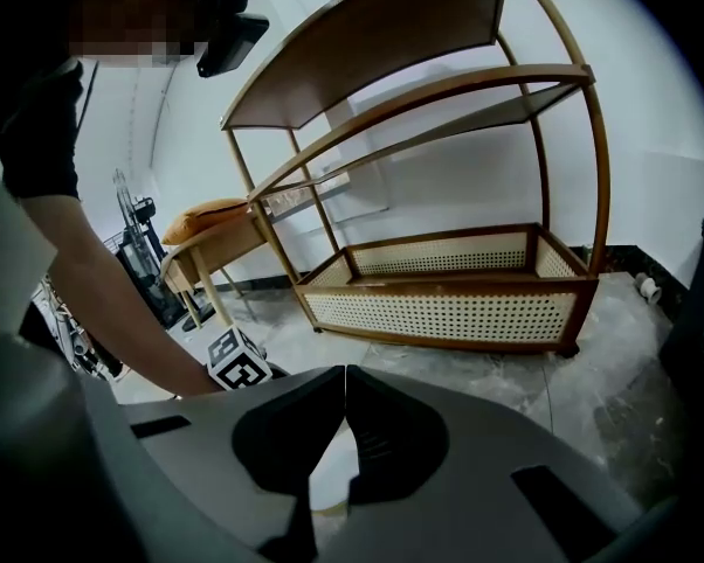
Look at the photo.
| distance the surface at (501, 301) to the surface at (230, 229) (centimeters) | 81.4 |
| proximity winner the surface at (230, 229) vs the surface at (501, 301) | surface at (501, 301) |
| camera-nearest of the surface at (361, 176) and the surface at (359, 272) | surface at (361, 176) |
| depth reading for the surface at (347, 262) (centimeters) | 70.5 |
